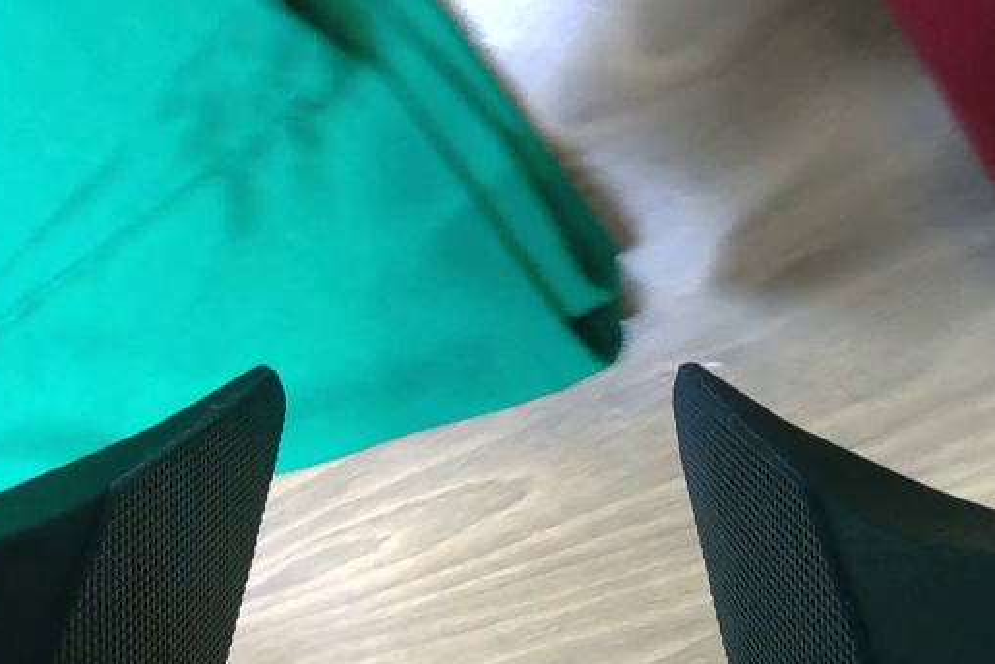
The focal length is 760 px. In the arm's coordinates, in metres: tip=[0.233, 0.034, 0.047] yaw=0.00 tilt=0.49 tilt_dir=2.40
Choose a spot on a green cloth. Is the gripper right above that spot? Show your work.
Green cloth: at (196, 142)
Going straight down, the gripper lands at: (527, 298)
Gap right in the image ~ -0.089 m
Gap up in the image ~ 0.026 m
Image right, in the arm's axes = (cos(yaw), sin(yaw)) = (cos(0.00), sin(0.00)) = (1.000, 0.000)
Image up, in the arm's axes = (-sin(yaw), cos(yaw)) = (0.000, 1.000)
Move = gap right * image right + gap up * image up = -0.089 * (1.000, 0.000) + 0.026 * (0.000, 1.000) = (-0.089, 0.026) m
Goal = tip + move = (0.233, 0.034) + (-0.089, 0.026) = (0.144, 0.060) m
Length of the move = sqrt((-0.089)**2 + 0.026**2) = 0.093 m
Lined up (within 0.02 m)? 0.093 >= 0.02, so no
